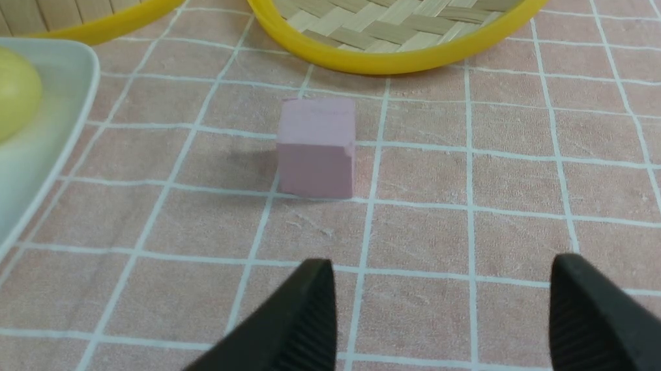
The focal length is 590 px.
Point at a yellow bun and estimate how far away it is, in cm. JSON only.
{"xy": [8, 94], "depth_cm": 27.7}
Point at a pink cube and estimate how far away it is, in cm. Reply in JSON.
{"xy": [316, 148], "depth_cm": 26.5}
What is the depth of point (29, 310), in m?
0.234
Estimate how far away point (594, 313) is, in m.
0.092
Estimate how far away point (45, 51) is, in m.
0.322
